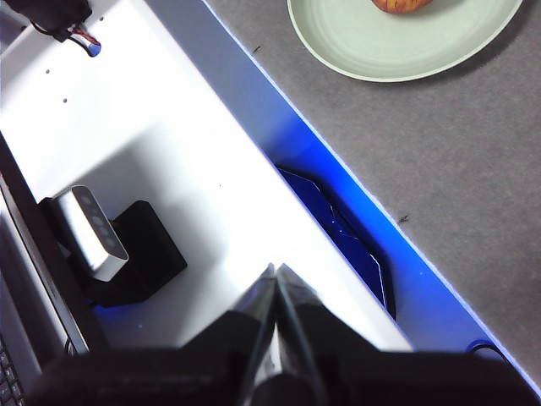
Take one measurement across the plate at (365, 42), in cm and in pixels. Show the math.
Real span ~ 15.4 cm
Edge pixels: (302, 41), (490, 41)
Span in pixels = 490 - 302 = 188 px
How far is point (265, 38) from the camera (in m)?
0.380
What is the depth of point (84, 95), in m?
0.435
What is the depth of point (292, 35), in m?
0.372
